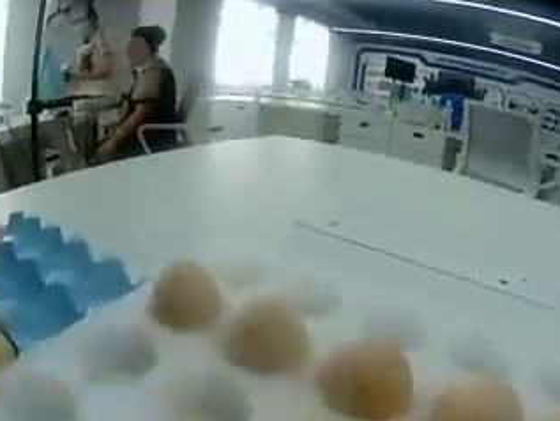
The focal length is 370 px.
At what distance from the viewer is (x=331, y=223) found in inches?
16.93

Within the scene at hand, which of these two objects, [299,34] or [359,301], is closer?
[359,301]

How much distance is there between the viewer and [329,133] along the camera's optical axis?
3.47 metres

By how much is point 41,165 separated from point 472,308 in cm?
203.2

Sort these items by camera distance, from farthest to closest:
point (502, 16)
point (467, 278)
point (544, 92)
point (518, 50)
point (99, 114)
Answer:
point (544, 92)
point (518, 50)
point (502, 16)
point (99, 114)
point (467, 278)

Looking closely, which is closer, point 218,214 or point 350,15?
point 218,214

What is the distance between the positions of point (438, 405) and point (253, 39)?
19.777ft

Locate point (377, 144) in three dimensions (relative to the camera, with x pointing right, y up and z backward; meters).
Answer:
(0.680, 0.485, -2.570)

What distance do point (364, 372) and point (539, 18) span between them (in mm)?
5487

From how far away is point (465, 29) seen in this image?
5.25 m

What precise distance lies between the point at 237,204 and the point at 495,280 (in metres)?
0.32

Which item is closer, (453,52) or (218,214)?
(218,214)

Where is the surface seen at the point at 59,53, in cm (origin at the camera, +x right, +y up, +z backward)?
(-103.3, 76.0, -140.5)

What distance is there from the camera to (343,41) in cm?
608.2

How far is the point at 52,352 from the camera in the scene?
0.15m

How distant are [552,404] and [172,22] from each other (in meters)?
4.46

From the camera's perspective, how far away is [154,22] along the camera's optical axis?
3.84m

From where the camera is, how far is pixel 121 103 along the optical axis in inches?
94.09

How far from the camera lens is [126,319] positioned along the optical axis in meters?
0.18

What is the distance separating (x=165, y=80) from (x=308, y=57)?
4670 mm

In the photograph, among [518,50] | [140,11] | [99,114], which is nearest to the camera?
[99,114]

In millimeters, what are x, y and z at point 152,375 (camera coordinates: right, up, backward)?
(-59, -72, -149)

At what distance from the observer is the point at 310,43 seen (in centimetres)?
603.1
